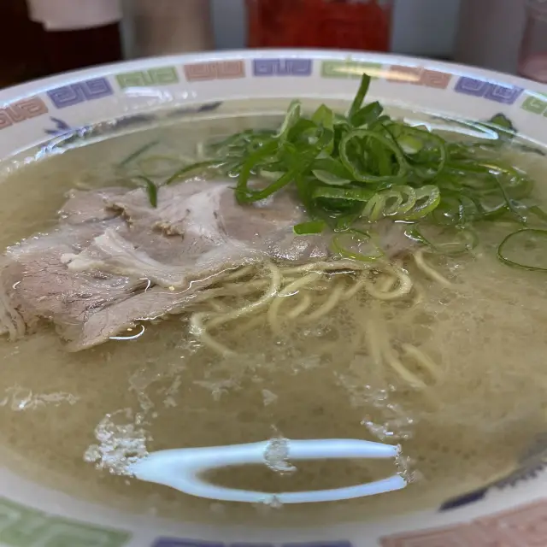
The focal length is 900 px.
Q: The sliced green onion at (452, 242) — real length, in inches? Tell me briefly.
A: Roughly 1.0 inches at its longest.
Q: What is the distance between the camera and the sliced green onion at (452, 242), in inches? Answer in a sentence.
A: The camera is 12.1 inches from the sliced green onion at (452, 242).
